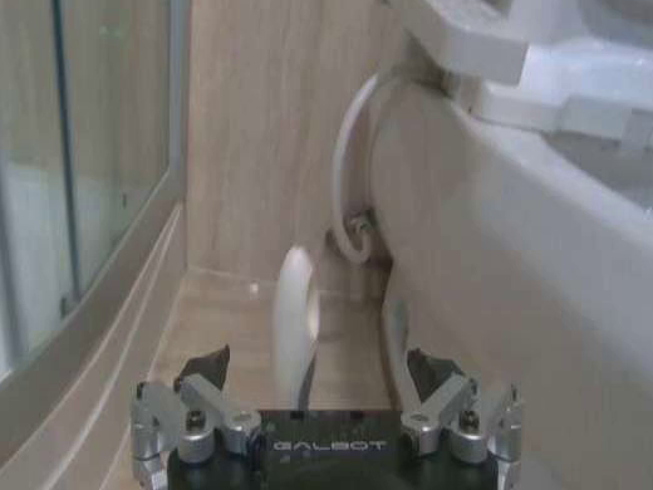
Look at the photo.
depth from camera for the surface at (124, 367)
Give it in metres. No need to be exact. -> 0.56 m
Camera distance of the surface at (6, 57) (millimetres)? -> 318 mm
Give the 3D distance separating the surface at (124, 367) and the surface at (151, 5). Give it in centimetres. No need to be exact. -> 40 cm
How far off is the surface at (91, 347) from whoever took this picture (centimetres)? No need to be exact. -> 49 cm
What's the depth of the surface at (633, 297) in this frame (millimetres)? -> 282 mm
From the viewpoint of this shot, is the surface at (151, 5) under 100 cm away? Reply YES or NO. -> YES
